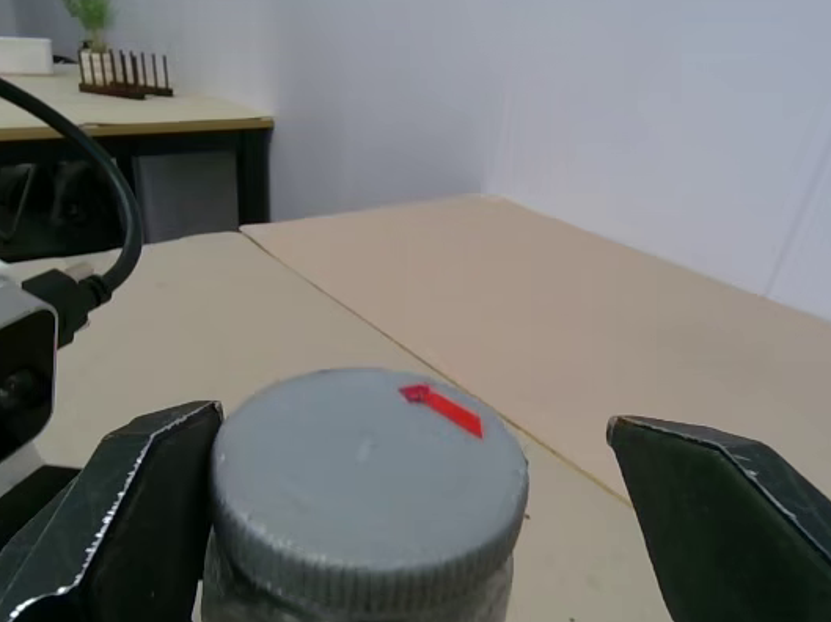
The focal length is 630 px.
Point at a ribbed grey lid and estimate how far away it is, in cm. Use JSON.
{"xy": [360, 503], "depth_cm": 7.7}
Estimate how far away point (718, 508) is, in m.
0.074
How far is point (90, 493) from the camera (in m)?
0.067
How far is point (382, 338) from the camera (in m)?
0.482
